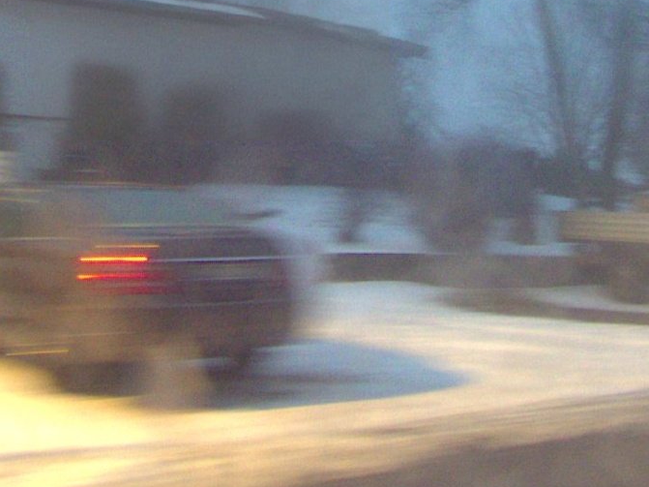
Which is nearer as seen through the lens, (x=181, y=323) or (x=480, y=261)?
(x=181, y=323)

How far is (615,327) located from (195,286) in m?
5.19

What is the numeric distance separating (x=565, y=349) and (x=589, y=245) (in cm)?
710

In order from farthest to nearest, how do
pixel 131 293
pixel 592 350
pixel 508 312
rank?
pixel 508 312, pixel 592 350, pixel 131 293

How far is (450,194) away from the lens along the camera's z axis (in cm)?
1523

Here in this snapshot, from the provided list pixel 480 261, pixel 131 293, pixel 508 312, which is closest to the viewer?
pixel 131 293

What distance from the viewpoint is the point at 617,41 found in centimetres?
2325

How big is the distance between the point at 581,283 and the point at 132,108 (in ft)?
28.9

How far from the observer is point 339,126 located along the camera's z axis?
88.3 feet

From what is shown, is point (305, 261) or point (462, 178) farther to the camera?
point (462, 178)

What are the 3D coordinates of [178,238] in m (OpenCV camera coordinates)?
(-0.97, -0.03, 6.24)

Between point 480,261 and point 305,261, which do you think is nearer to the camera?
point 305,261

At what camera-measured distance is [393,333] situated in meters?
9.49

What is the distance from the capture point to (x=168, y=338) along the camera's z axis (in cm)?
614

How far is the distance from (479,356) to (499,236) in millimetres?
10011

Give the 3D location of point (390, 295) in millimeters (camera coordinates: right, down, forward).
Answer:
(884, 669, 13149)

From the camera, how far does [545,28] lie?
77.2ft

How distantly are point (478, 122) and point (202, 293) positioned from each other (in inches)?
377

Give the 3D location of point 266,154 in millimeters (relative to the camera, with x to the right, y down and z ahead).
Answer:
(-1594, -2350, 25950)

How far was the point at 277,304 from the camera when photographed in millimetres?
6783

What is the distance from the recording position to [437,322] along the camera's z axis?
10552mm

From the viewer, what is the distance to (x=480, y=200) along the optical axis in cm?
1473

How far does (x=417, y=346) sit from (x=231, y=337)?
296 cm
